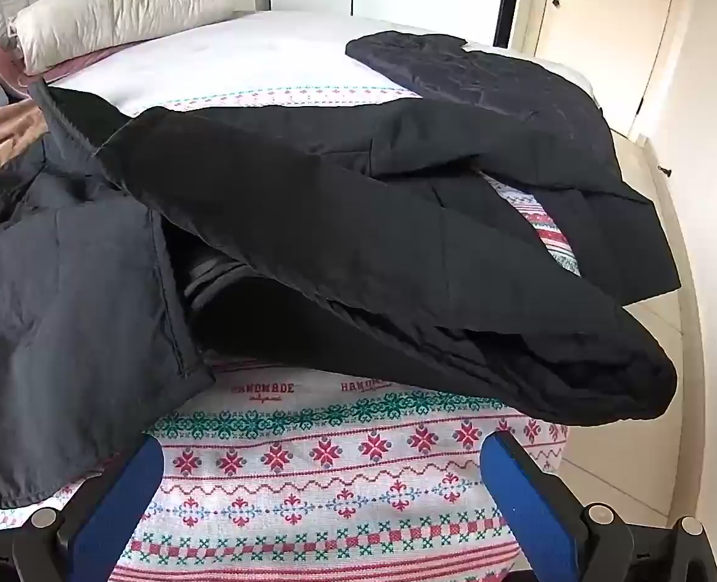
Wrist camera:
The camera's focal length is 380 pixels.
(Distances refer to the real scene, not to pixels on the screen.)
The direct distance between point column 402, row 75 and point column 119, row 418 works out to 69.1cm.
Along the camera's viewing axis, point column 144, row 481 is 8.0cm out.
The direct distance between point column 166, row 363 and point column 144, row 481 works out to 4.9cm.
From where the picture was taken, point column 402, row 75 is about 61.6cm away.
